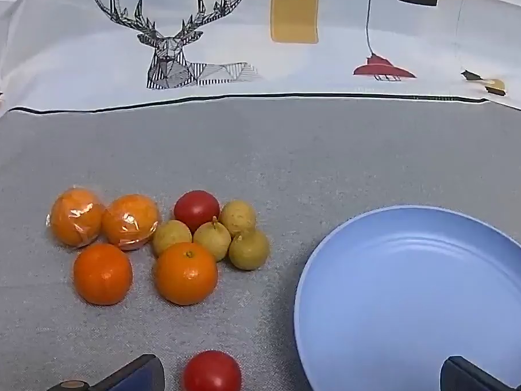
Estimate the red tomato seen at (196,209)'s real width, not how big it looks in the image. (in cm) 2.9 cm
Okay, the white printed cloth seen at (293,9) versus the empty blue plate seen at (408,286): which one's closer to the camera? the empty blue plate
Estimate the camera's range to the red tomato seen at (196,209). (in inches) 11.3 in
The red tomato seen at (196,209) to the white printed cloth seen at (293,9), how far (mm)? 337 mm
